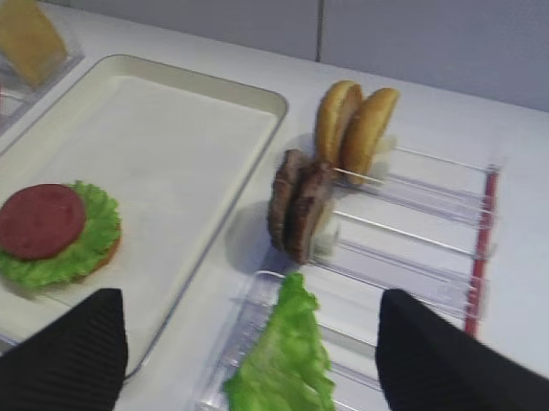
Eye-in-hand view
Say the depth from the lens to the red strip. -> 40.7 cm
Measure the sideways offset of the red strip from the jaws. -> Right 19.2 cm
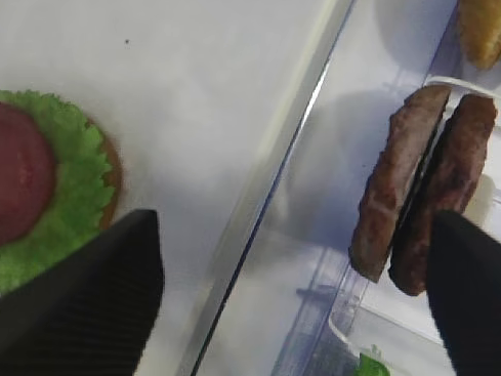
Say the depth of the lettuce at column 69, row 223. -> 28.4 cm
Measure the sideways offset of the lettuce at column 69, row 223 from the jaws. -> Left 12.8 cm
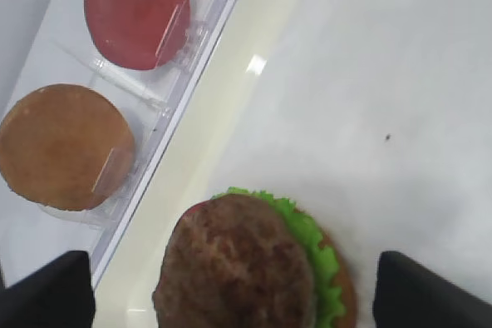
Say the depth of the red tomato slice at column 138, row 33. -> 30.1 cm
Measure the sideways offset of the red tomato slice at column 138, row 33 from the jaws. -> Left 7.1 cm
